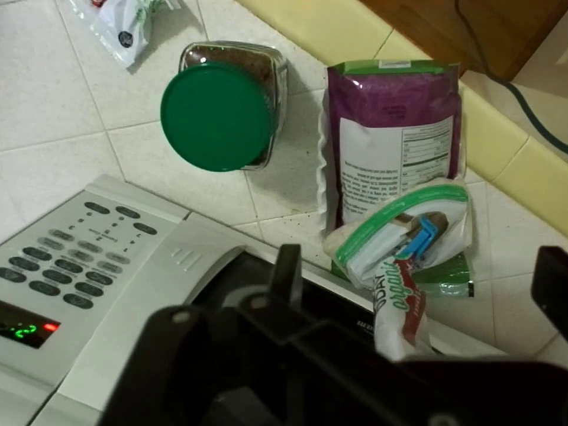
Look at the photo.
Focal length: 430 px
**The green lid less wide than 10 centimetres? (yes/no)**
Yes

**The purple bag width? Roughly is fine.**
10 centimetres

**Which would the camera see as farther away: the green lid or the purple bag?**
The purple bag

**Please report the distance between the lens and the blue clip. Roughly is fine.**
32 centimetres

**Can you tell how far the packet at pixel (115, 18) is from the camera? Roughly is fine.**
34 centimetres

